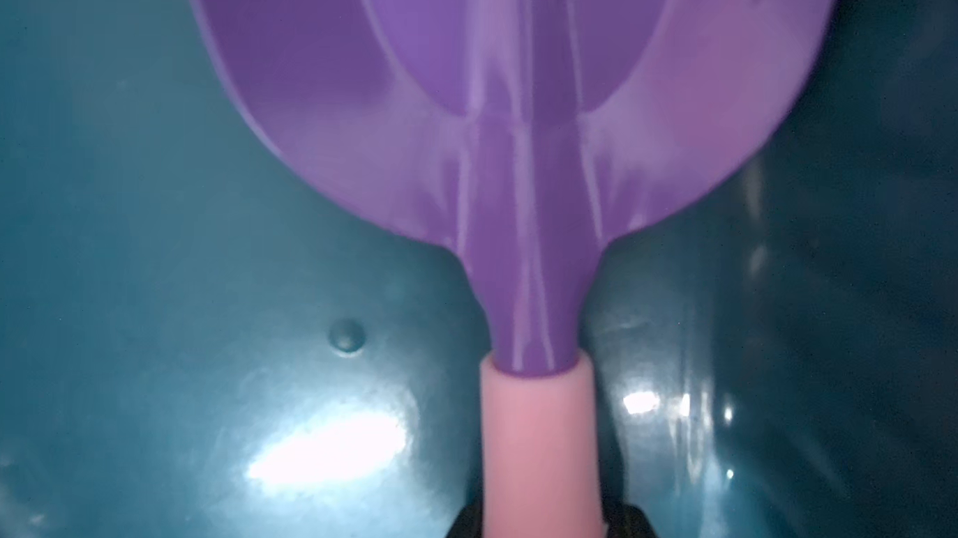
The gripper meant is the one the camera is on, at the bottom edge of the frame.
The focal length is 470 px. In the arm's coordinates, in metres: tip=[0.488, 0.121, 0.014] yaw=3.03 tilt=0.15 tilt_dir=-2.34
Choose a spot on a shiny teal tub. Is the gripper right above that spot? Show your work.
Shiny teal tub: pixel (111, 268)
Going straight down, the gripper lands at: (551, 523)
Gap right in the image ≈ -0.065 m
Gap up in the image ≈ 0.054 m
Image right, in the arm's axes = (cos(yaw), sin(yaw)) = (cos(3.03), sin(3.03)) = (-0.994, 0.111)
Image up, in the arm's axes = (-sin(yaw), cos(yaw)) = (-0.111, -0.994)
Move = gap right × image right + gap up × image up = -0.065 × (-0.994, 0.111) + 0.054 × (-0.111, -0.994) = (0.059, -0.061) m
New position = tip + move = (0.488, 0.121) + (0.059, -0.061) = (0.547, 0.060) m
Length of the move = √(0.059² + (-0.061)²) = 0.085 m
Lined up (within 0.02 m)? 0.085 ≥ 0.02, so no
